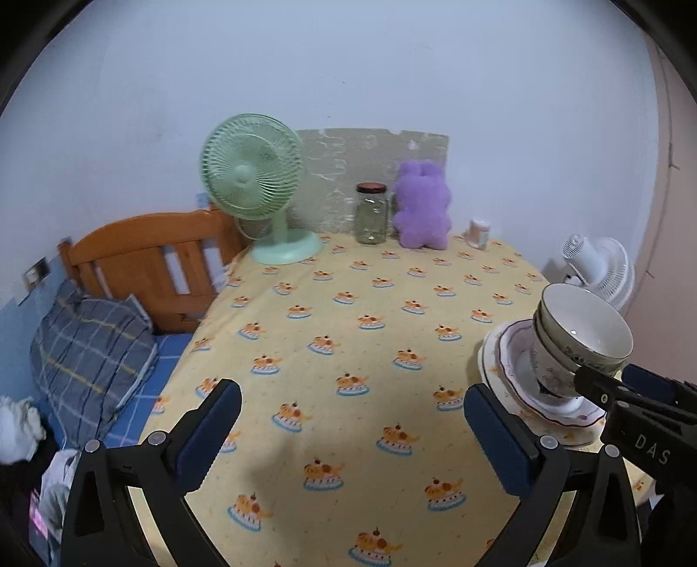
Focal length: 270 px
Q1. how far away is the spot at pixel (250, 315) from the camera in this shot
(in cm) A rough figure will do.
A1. Around 41 cm.

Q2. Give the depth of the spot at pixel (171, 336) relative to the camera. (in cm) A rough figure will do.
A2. Around 80 cm.

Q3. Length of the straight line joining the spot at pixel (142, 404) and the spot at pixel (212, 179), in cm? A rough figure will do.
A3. Around 64 cm.

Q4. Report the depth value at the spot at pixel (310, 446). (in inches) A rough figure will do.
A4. Around 9 in.

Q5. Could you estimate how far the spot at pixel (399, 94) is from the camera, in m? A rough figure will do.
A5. Around 0.49 m.

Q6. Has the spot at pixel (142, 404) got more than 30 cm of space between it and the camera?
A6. Yes.

